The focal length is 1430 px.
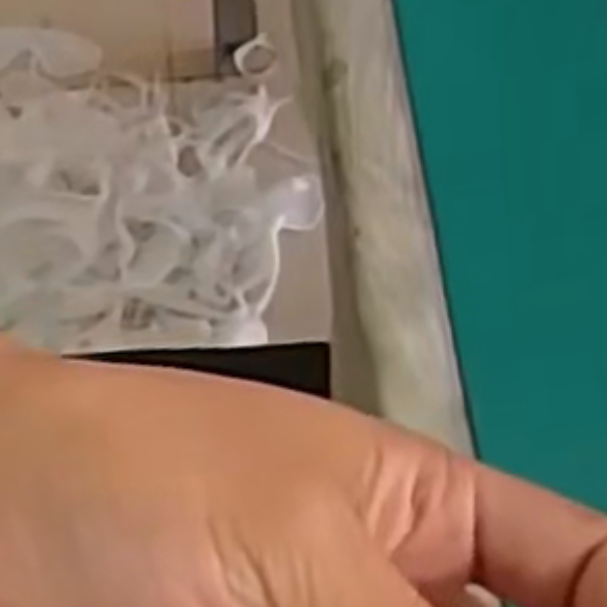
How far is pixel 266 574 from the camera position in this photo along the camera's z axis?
21.3 cm

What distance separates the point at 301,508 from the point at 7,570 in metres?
0.045

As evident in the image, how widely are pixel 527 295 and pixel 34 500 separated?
36.2 cm

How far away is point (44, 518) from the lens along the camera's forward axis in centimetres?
21.3

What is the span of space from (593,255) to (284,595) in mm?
352

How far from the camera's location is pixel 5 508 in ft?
0.705

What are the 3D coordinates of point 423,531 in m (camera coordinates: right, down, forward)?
(0.020, 0.038, 0.243)

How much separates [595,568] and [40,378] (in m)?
0.095

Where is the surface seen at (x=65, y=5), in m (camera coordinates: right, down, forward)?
(-0.254, -0.317, 1.493)

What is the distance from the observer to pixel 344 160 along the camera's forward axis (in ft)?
1.318

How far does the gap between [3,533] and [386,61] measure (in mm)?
229

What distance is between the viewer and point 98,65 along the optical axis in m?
1.311

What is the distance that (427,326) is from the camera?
38.5 centimetres

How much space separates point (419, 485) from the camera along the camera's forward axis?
244 mm

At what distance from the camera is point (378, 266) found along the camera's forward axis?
0.388 m

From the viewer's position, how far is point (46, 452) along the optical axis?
0.218 metres

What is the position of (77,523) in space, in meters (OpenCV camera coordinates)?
(-0.033, 0.032, 0.212)
